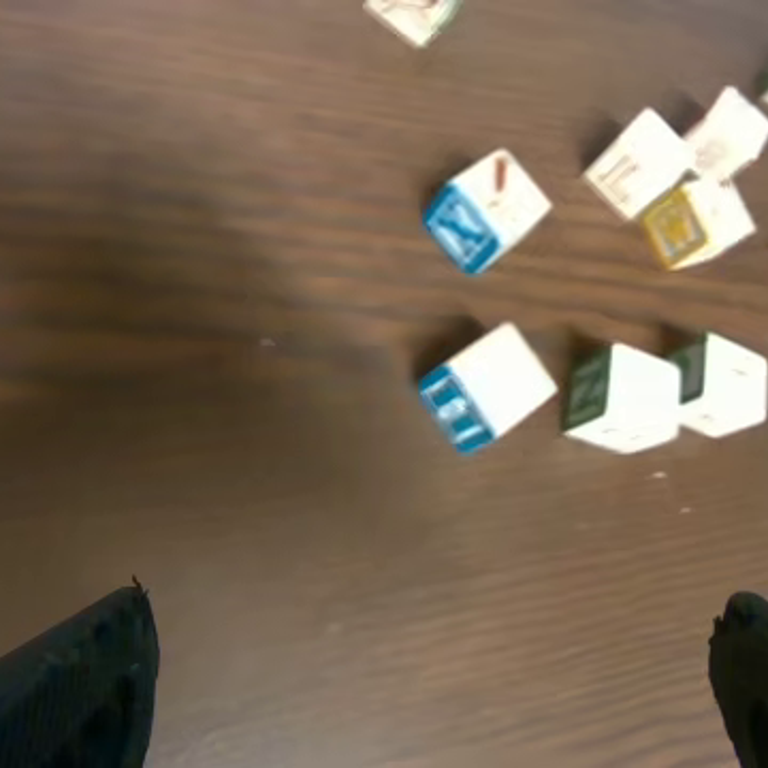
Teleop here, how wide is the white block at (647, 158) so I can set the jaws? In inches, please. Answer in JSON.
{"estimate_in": 1.6}
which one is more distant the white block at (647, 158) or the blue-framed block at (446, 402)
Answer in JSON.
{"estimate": "white block"}
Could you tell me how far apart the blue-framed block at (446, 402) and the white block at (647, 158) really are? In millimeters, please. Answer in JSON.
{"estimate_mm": 149}
